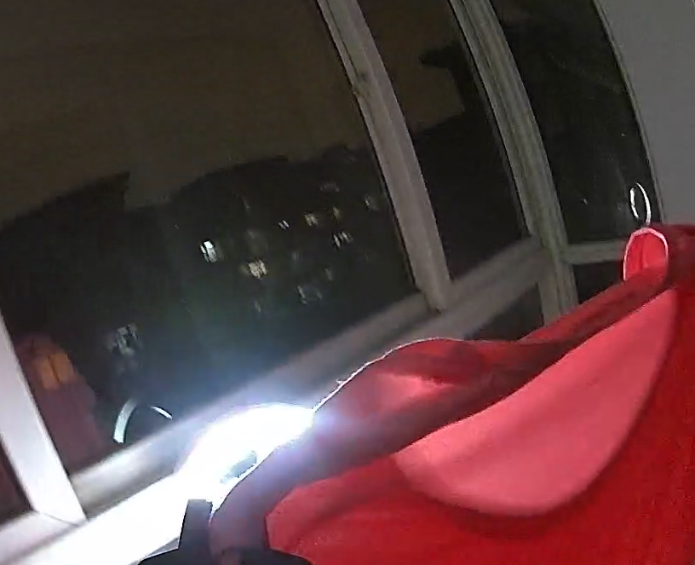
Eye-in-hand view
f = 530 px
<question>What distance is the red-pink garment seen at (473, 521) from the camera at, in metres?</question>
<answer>approx. 0.150m</answer>
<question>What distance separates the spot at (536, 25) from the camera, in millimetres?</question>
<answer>approx. 1478mm</answer>
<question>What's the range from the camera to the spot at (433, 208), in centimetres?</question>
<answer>approx. 123.5cm</answer>
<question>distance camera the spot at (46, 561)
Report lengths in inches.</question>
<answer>approx. 19.7in</answer>
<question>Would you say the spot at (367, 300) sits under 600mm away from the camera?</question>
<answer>no</answer>
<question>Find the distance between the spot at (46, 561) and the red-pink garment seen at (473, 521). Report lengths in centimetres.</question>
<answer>approx. 60.4cm</answer>
